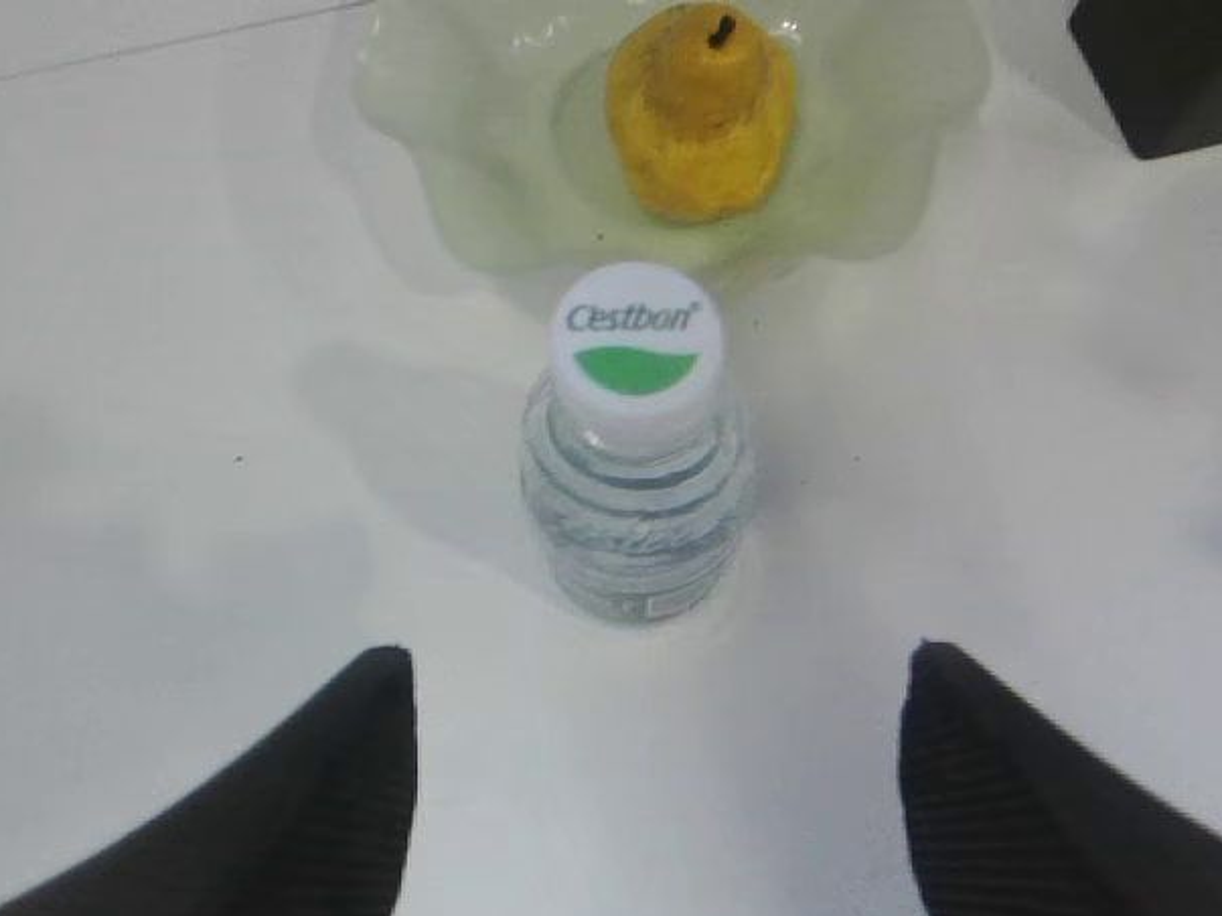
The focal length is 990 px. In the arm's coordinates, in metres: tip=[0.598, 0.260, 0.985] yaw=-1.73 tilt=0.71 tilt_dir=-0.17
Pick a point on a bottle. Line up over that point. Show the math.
Bottle: at (635, 450)
Going straight down, the gripper lands at: (636, 778)
Offset right in the image ≈ -0.003 m
Offset up in the image ≈ 0.051 m
Image right, in the arm's axes = (cos(yaw), sin(yaw)) = (cos(-1.73), sin(-1.73)) = (-0.159, -0.987)
Image up, in the arm's axes = (-sin(yaw), cos(yaw)) = (0.987, -0.159)
Move = offset right × image right + offset up × image up = -0.003 × (-0.159, -0.987) + 0.051 × (0.987, -0.159) = (0.051, -0.005) m
Target = tip + move = (0.598, 0.260) + (0.051, -0.005) = (0.649, 0.255) m
Distance to move = √(0.051² + (-0.005)²) = 0.051 m
Lined up to begin with (within 0.02 m)? 0.051 ≥ 0.02, so no
